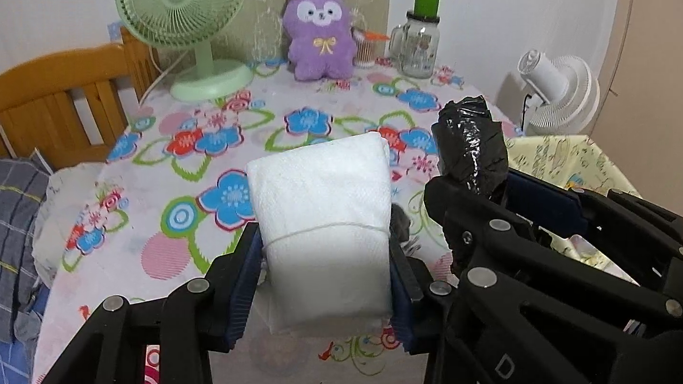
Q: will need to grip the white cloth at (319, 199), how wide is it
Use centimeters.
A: ~4.5cm.
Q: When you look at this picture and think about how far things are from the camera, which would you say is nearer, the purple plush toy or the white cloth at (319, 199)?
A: The white cloth.
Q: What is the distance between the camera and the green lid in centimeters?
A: ~50.3cm.
